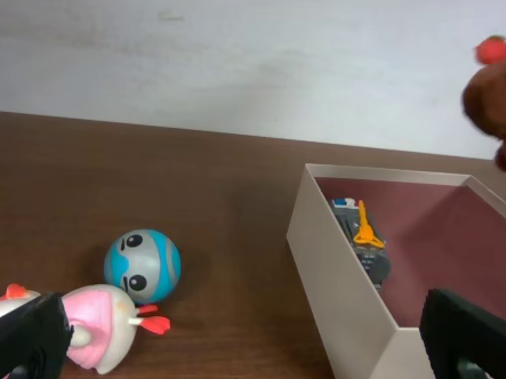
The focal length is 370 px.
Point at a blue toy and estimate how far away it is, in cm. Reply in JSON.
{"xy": [142, 265], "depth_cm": 27.0}
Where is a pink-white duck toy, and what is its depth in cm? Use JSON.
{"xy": [102, 311], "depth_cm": 23.3}
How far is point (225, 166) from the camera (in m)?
0.529
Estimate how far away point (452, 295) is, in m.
0.087
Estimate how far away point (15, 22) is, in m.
0.515
